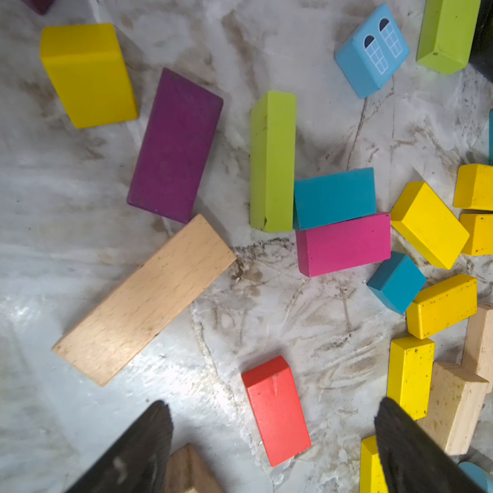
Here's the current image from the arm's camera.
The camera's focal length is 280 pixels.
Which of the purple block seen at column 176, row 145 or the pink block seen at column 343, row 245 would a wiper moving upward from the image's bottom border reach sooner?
the pink block
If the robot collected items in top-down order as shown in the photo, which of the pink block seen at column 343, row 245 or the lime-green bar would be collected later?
the pink block
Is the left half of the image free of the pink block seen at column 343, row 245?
yes
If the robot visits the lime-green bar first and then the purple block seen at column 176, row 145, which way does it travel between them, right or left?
left
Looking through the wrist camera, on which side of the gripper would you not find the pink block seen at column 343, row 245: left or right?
left
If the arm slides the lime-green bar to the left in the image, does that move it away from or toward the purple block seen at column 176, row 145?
toward
